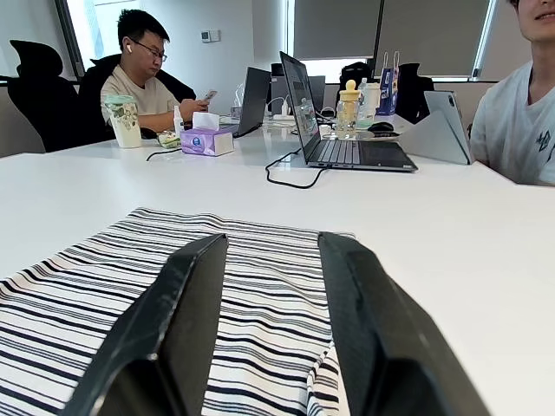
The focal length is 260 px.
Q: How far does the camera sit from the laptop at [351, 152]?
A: It's about 74.1 centimeters away.
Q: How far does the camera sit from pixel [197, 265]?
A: It's about 7.1 centimeters away.
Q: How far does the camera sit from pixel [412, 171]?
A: It's about 60.9 centimeters away.
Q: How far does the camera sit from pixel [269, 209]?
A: It's about 42.2 centimeters away.
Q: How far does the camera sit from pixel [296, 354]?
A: It's about 19.0 centimeters away.
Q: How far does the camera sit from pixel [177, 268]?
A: It's about 6.9 centimeters away.
